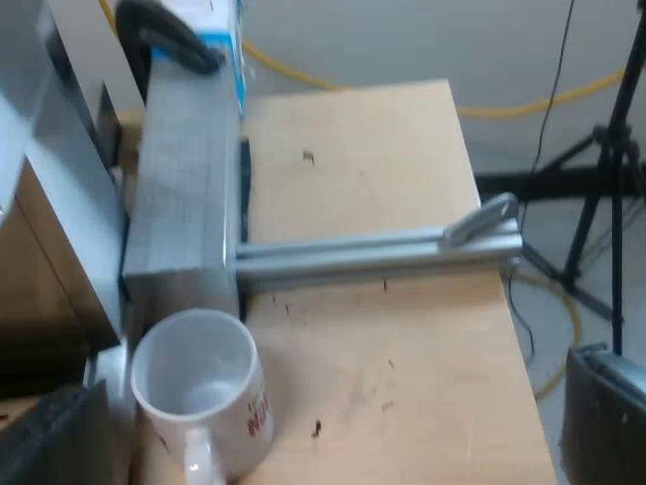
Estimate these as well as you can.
### How far into the scene is point (x=393, y=479), counting from the camera? No need to be exact.
19 in

### Compute the norm of the vector from point (x=254, y=195) to point (x=349, y=32). No need to be exact.
29 in

### Between point (x=622, y=8) and point (x=606, y=157), how far is it? No need to be exact.
13 in

### what is distance of point (x=133, y=267) to the camera
No need to be exact.
20 in

